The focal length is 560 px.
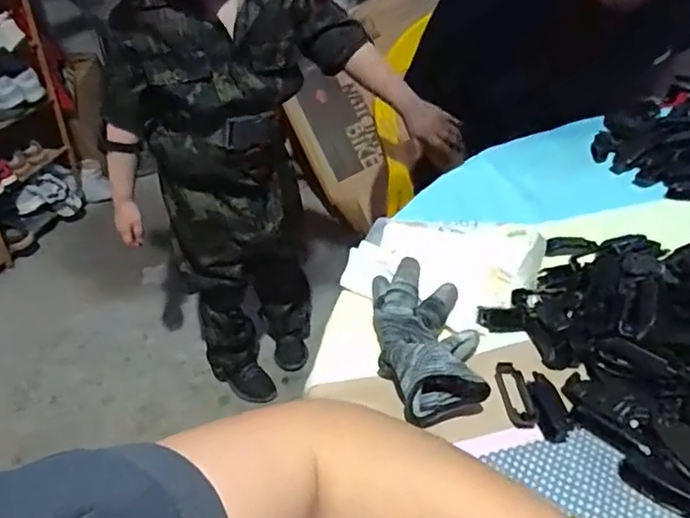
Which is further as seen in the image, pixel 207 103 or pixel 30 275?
pixel 30 275

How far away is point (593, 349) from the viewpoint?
0.416 m

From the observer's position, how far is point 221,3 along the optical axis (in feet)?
3.073

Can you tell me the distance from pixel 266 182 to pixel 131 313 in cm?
91.2

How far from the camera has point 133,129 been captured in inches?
40.96

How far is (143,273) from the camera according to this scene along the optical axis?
200.7 centimetres

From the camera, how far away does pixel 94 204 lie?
2.408 m

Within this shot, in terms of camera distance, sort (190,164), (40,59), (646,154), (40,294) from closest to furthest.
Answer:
(646,154)
(190,164)
(40,294)
(40,59)

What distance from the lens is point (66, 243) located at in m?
2.156

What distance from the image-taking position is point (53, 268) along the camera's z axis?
2048mm

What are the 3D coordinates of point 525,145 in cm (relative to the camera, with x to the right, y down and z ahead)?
(23.7, -15.0, 75.3)

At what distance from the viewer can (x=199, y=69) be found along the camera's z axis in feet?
3.192

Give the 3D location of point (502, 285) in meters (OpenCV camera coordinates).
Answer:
(0.134, 0.023, 0.485)

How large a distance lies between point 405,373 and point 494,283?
0.147 m

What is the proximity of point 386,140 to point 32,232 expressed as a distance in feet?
5.104

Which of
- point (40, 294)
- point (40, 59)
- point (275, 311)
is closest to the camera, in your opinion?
point (275, 311)

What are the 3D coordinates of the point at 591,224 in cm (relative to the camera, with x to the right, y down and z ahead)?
(26.0, -3.6, 60.9)

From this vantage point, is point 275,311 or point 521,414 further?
point 275,311

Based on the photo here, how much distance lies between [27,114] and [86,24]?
0.662 m

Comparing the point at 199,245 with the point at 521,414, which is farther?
the point at 199,245

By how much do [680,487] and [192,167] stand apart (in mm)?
940

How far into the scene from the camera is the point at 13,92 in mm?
1953

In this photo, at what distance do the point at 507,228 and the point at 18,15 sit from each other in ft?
7.098
